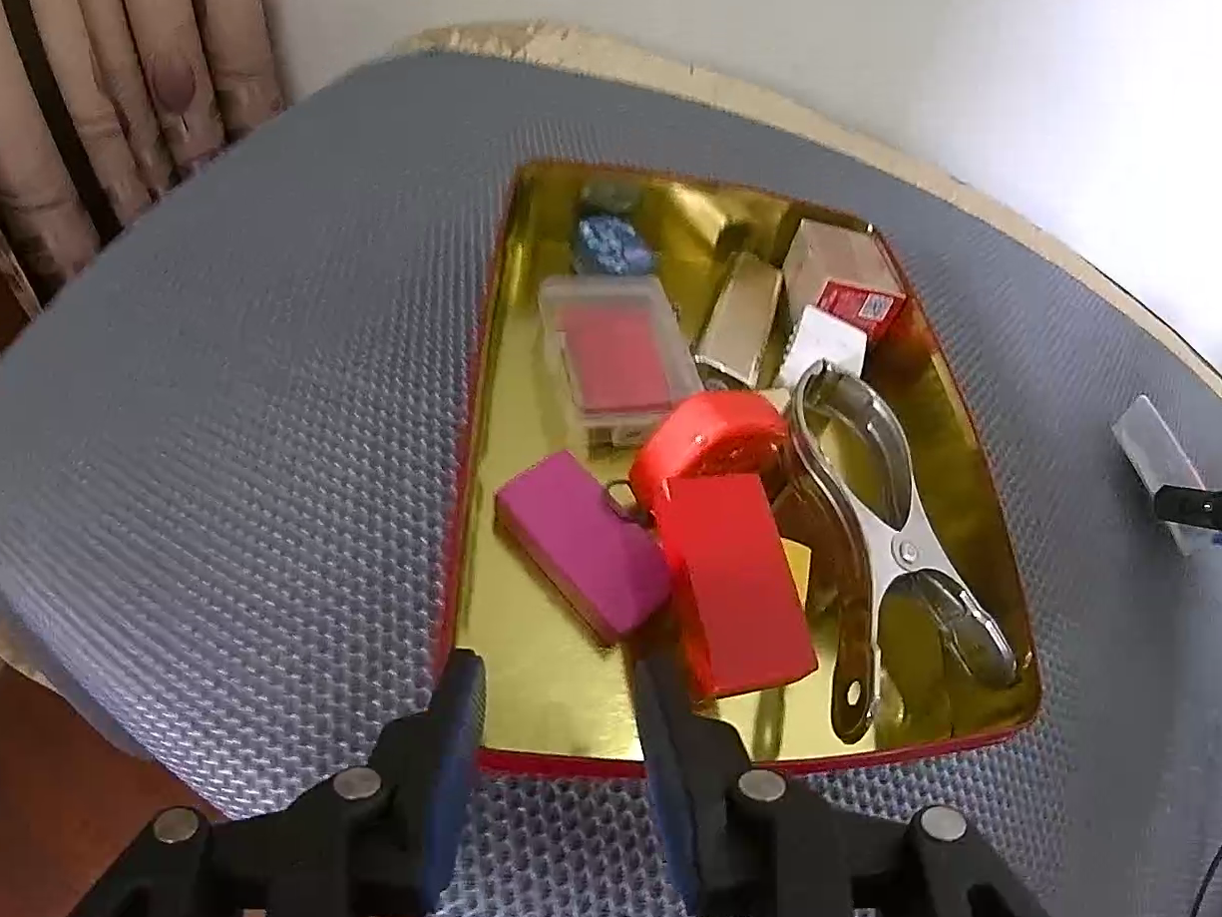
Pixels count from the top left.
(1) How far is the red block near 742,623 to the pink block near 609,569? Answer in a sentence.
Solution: The distance from the red block near 742,623 to the pink block near 609,569 is 4.7 cm.
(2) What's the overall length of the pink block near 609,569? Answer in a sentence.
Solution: The longest measurement of the pink block near 609,569 is around 6.0 cm.
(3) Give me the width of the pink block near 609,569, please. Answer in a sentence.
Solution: The span of the pink block near 609,569 from edge to edge is 2.9 cm.
